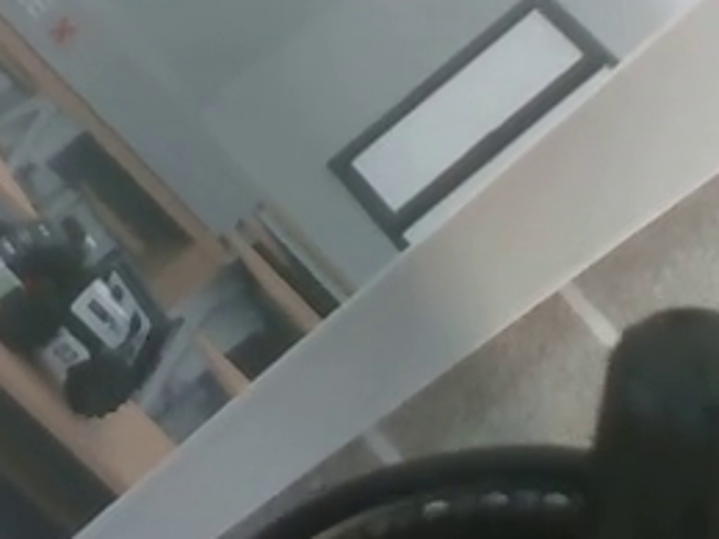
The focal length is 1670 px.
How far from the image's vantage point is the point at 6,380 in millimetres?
251

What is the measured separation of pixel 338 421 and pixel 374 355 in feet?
0.039

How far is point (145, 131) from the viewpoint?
0.258m

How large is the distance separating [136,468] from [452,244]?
0.198 ft

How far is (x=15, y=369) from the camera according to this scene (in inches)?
9.89

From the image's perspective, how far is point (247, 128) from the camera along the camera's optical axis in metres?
0.258

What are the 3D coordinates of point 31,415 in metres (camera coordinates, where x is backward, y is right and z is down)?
(-0.250, -0.049, 0.022)

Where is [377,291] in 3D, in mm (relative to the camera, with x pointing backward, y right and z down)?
(-260, 3, 3)

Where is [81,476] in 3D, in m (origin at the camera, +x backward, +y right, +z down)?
(-0.248, -0.041, 0.031)

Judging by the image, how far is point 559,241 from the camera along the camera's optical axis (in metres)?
0.266

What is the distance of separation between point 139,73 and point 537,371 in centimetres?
7.9

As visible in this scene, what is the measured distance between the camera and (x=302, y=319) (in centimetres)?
25.3

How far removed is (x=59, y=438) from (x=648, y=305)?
9.6cm

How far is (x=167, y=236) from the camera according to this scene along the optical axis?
0.836ft

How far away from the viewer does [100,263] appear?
0.833 ft

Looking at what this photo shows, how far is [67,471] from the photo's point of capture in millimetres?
248

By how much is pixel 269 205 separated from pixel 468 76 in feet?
0.121

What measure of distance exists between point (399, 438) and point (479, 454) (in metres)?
0.097
